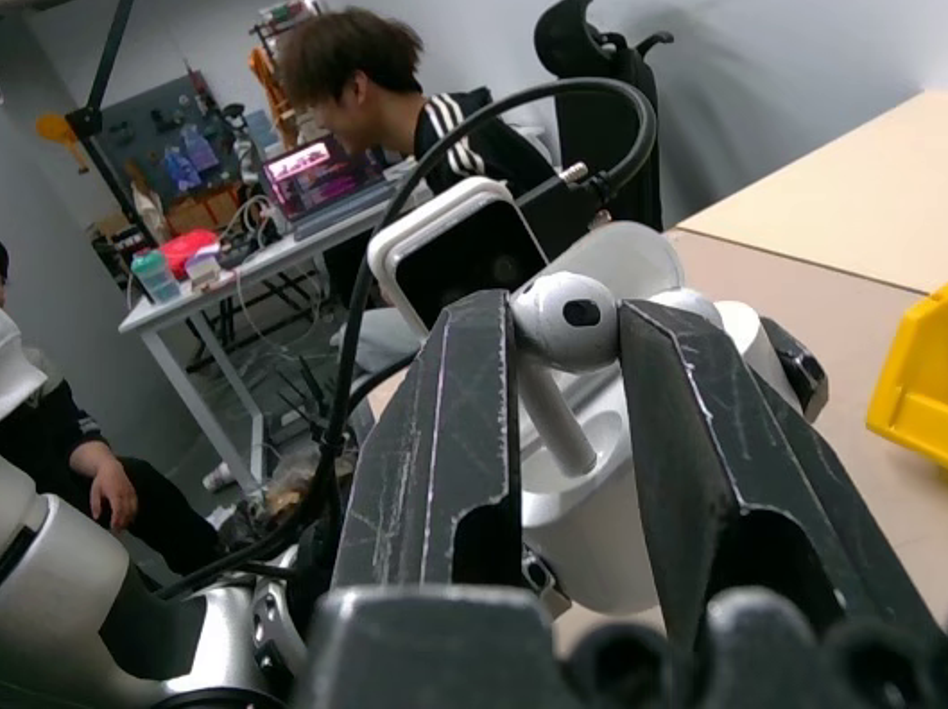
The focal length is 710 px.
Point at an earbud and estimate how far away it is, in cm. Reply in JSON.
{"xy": [565, 314], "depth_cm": 10.0}
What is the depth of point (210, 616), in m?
0.300
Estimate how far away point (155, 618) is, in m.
0.277
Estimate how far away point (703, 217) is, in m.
0.787
